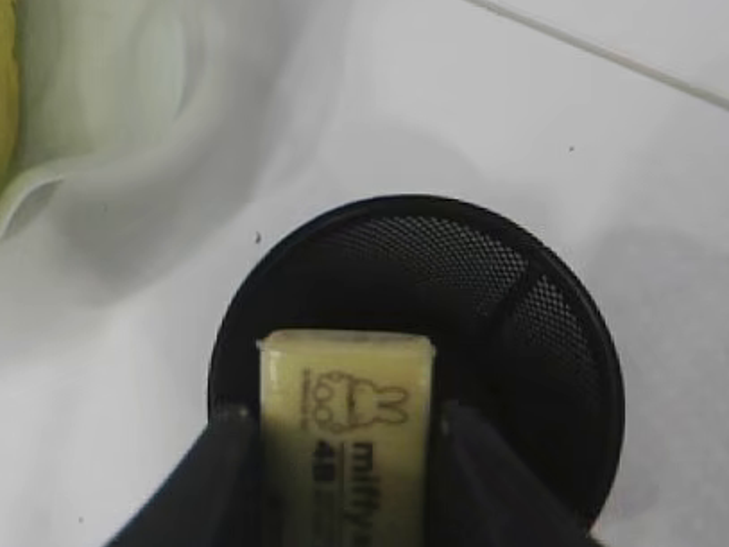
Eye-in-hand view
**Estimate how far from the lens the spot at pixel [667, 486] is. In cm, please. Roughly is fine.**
Roughly 27 centimetres.

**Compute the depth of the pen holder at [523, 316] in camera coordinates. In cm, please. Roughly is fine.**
I'd estimate 20 centimetres.

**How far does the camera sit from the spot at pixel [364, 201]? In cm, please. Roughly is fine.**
It's roughly 19 centimetres from the lens.

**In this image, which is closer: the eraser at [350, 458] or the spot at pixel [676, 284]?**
It looks like the eraser at [350, 458] is nearer.

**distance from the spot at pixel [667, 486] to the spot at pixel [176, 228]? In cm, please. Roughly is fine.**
It comes to 17 centimetres.

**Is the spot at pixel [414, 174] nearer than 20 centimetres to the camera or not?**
No

